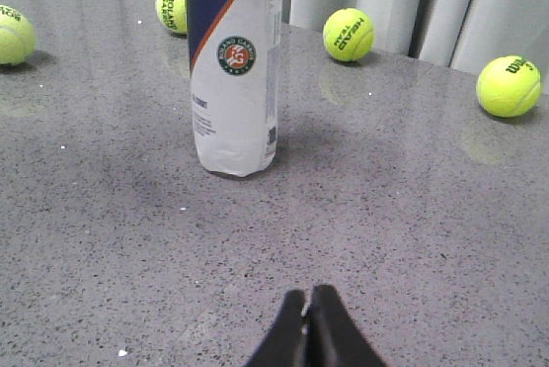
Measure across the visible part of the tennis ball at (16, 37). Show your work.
Real span: about 5.7 cm
Opposite edges: (16, 11), (16, 64)
Apparent span = 64 - 11 = 53 px
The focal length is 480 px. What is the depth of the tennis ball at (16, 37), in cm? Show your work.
Depth = focal length * real span / apparent span = 480 * 5.7 / 53 = 51.6 cm
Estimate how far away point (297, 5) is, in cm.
73.3
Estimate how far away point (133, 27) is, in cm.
67.5
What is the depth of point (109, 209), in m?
0.385
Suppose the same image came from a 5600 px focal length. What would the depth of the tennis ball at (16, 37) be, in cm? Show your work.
Depth = focal length * real span / apparent span = 5600 * 5.7 / 53 = 602.3 cm
